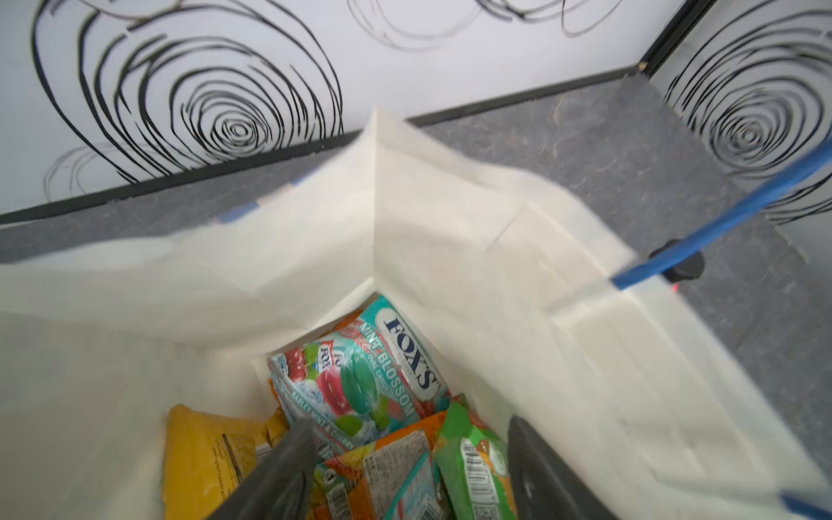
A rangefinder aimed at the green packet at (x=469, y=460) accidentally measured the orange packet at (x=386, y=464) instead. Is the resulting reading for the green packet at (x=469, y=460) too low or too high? too high
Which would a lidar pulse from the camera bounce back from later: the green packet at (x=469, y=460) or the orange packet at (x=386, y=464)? the orange packet
